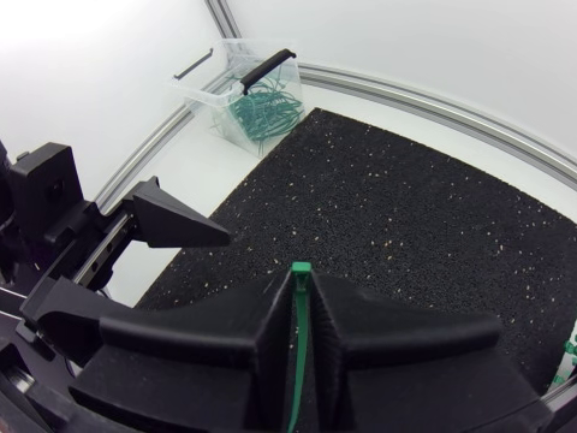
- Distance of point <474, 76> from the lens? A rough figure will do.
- Roughly 0.35 meters from the viewpoint.
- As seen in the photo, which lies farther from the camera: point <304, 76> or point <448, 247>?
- Point <304, 76> is deeper.
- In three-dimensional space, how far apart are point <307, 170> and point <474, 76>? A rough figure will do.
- 0.35 meters or so.
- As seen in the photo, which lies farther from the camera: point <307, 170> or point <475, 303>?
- Point <307, 170> is further away.
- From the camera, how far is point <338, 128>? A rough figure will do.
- Maybe 0.49 meters.
